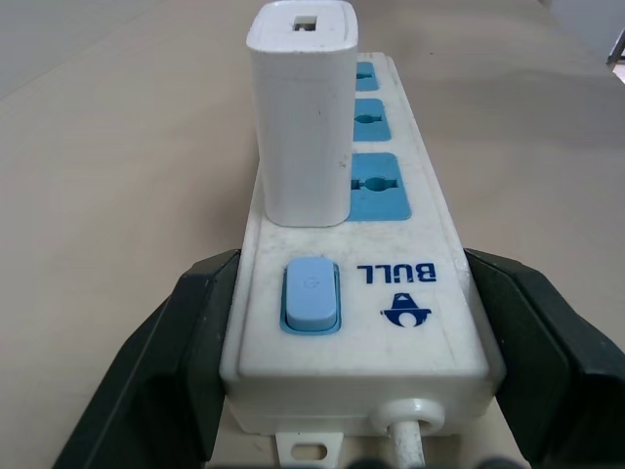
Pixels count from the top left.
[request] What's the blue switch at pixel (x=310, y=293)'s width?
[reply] 12 mm
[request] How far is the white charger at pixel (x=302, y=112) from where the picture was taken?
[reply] 83 mm
